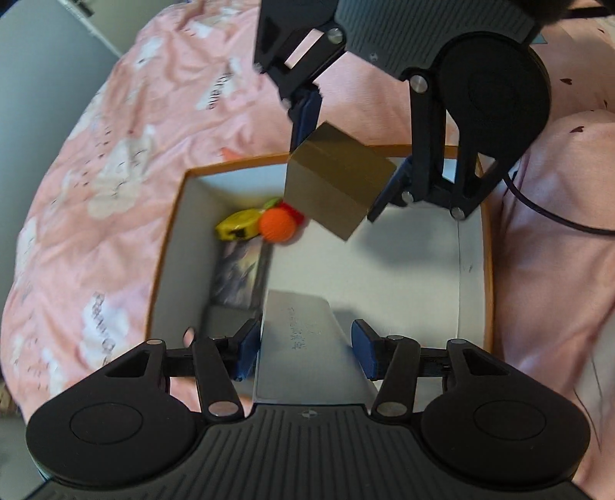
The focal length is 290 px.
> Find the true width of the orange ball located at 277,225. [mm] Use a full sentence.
Side to side, the width of the orange ball located at 277,225 is about 40 millimetres.
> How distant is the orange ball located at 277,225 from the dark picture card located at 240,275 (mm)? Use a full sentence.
The orange ball located at 277,225 lies at a distance from the dark picture card located at 240,275 of about 73 millimetres.
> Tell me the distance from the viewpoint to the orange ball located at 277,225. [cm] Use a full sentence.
The distance from the camera to the orange ball located at 277,225 is 31.7 centimetres.
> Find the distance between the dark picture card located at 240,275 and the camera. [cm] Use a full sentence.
The dark picture card located at 240,275 is at a depth of 32.8 centimetres.
